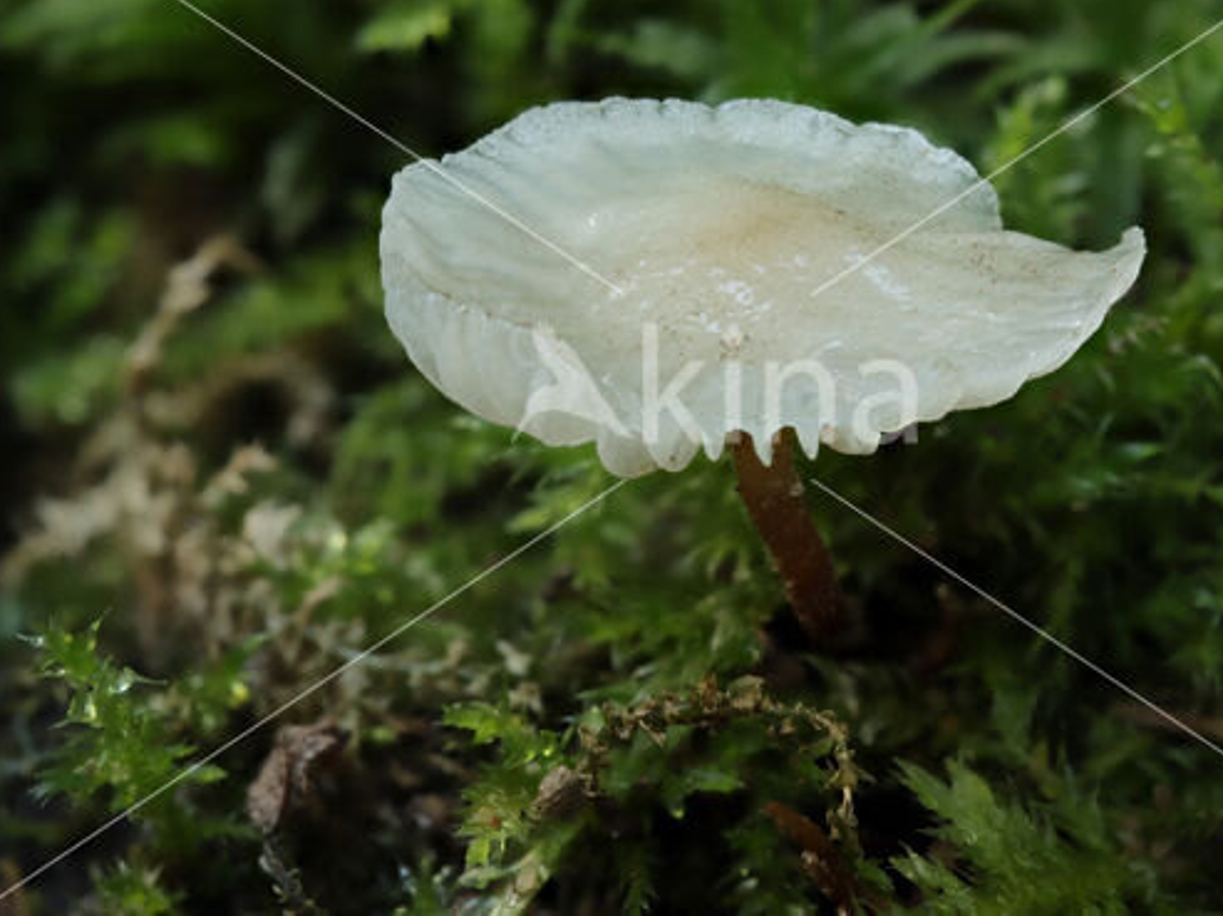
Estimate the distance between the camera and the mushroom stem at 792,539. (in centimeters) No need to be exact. Approximately 6 cm
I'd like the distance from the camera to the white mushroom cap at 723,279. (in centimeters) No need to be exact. Approximately 5 cm
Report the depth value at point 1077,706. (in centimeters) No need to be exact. Approximately 6 cm
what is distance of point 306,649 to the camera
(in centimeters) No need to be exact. Approximately 6 cm
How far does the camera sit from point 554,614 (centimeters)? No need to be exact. Approximately 6 cm
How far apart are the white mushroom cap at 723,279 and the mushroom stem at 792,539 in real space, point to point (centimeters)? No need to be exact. Approximately 1 cm
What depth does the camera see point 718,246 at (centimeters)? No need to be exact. Approximately 5 cm
